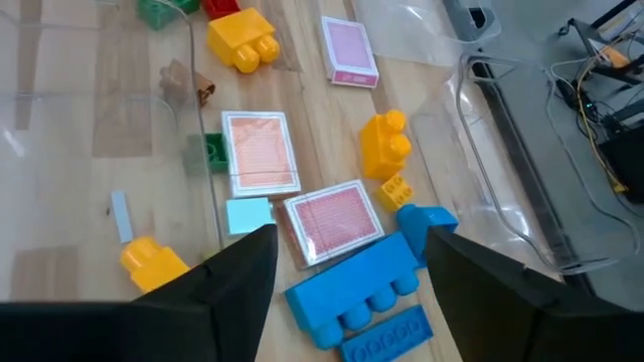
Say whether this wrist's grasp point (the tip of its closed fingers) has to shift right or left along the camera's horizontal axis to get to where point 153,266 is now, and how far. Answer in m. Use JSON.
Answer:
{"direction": "left", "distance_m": 0.131}

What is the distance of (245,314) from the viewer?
0.075 m

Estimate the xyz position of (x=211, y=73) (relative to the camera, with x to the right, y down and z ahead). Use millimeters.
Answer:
(-121, -120, 357)

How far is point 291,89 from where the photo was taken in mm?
391

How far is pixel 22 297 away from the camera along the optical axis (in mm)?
226

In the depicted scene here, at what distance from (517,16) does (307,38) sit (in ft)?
10.252

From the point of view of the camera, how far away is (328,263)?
0.317 meters

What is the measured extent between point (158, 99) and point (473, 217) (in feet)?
1.290

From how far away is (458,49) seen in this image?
0.527 metres

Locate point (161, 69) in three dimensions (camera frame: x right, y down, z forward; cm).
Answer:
(-15.5, -10.9, 31.3)

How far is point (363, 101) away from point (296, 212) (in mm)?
197

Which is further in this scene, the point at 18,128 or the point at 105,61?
the point at 105,61

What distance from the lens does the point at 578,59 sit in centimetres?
285.2

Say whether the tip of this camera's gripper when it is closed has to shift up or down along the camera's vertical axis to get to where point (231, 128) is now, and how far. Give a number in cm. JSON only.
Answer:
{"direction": "up", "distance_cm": 7.2}

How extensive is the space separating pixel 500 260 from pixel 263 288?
0.060 metres

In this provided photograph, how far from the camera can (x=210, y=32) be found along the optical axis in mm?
349

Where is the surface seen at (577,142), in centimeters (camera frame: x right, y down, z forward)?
(183.4, -29.5, 232.9)

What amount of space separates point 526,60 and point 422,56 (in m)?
2.577

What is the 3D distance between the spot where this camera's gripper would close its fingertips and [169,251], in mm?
183

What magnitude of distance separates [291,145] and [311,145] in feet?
0.125

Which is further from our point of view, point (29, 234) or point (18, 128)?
point (18, 128)

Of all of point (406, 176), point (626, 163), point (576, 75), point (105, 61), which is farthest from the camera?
point (576, 75)

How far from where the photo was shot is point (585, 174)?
2.198m

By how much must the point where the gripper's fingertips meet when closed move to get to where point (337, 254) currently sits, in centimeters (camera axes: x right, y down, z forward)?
(0.4, 4.9, 20.0)

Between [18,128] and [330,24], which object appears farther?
[330,24]

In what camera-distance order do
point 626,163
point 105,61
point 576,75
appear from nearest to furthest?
point 105,61 → point 626,163 → point 576,75

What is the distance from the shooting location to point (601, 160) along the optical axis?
2.359 metres
